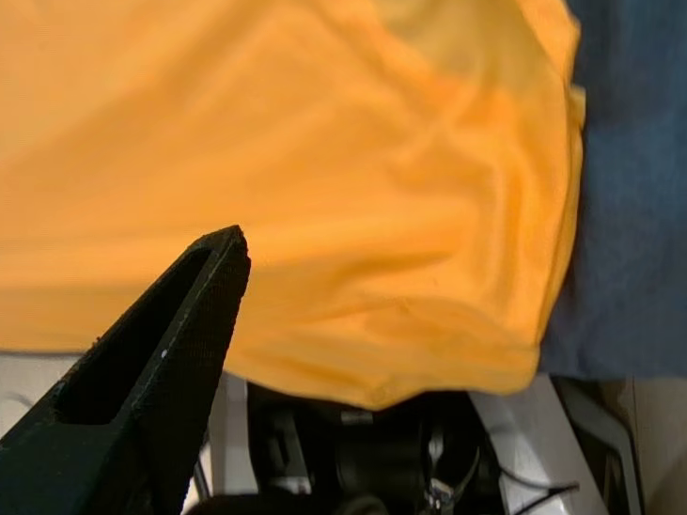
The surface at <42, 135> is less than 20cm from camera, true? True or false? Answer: False
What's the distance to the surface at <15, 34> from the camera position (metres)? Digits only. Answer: 0.313
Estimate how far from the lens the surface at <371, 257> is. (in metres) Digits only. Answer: 0.253
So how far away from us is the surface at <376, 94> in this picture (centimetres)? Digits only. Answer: 23.4
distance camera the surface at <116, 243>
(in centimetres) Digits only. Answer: 32.1
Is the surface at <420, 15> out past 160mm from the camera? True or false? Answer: True
